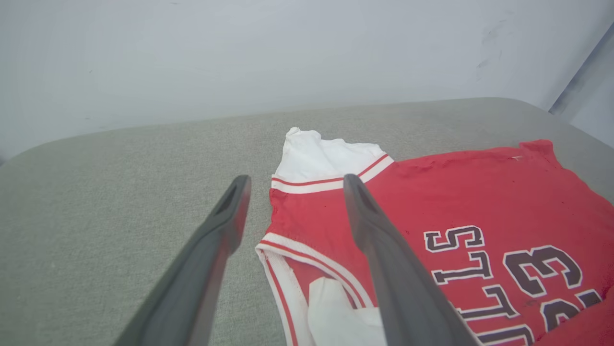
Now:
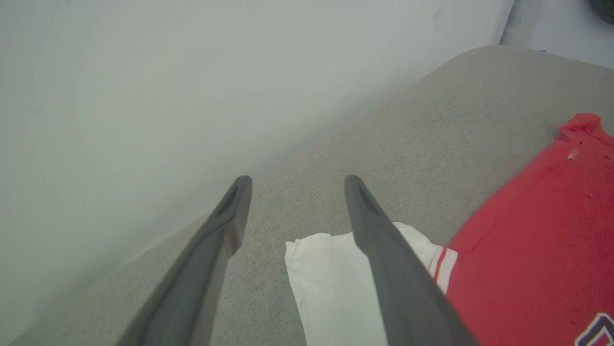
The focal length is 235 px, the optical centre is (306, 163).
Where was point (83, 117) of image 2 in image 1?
[199, 20]
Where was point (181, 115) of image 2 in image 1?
[257, 48]
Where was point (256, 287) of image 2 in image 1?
[263, 144]
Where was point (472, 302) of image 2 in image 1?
[391, 189]
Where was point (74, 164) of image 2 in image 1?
[178, 48]
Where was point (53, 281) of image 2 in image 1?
[117, 128]
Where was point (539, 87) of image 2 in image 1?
[531, 124]
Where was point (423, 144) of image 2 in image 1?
[415, 121]
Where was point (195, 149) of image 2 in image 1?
[255, 78]
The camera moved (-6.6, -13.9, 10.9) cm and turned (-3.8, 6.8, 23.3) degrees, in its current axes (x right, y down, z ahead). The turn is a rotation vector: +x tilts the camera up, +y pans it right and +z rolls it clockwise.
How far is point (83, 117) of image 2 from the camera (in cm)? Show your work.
Match in image 1: (199, 20)
Lens distortion: too large to triangulate
Estimated depth ≈ 31.5 cm
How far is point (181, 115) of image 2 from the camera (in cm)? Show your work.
Match in image 1: (257, 48)
Lens distortion: small
Without the rotation = (257, 48) rotated by (3.8, -6.8, -23.3) degrees = (177, 60)
Disparity in y = 60 - 115 = -55 px
Pixels from centre = 60 - 163 = -103 px
Depth = (focal length · move down - pixels from centre · move ahead) / disparity = (235 · (-13.9) - (-103) · 10.9) / (-55) = (-3266.5 - (-1122.7)) / (-55) = -2143.8 / (-55) = 39.0 cm
